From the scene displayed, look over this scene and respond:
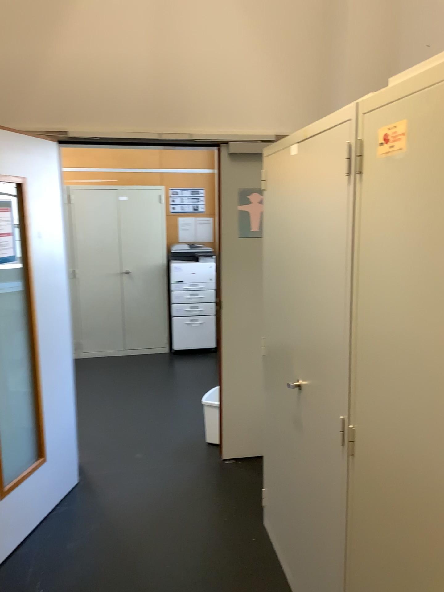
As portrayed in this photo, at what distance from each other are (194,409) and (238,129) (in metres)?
2.26

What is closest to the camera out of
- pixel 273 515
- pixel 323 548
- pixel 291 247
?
pixel 323 548

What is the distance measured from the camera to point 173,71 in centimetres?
280

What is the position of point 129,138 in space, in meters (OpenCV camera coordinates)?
(-0.52, -0.85, 2.78)

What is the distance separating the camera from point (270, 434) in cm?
227

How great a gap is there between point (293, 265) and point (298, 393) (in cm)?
49

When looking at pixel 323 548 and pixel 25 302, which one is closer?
pixel 323 548

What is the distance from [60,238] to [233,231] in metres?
1.01

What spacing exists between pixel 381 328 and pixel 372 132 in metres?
0.49

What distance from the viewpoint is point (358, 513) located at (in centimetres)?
138

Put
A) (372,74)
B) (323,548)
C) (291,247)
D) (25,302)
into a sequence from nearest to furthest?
1. (323,548)
2. (291,247)
3. (25,302)
4. (372,74)

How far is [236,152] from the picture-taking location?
9.58 feet

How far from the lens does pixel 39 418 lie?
2.58m

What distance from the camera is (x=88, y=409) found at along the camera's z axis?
13.2ft

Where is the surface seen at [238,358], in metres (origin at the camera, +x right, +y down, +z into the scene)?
(0.11, 0.44, 3.14)

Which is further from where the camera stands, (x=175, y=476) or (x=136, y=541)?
(x=175, y=476)

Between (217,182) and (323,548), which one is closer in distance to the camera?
(323,548)

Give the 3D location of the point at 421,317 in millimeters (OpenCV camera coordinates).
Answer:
(421, 58, 1036)

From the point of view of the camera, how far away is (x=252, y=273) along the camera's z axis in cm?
306

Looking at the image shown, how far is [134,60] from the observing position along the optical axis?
2752 mm

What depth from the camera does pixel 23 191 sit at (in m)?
2.38

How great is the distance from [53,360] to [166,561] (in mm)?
1166

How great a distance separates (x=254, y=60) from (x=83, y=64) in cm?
97
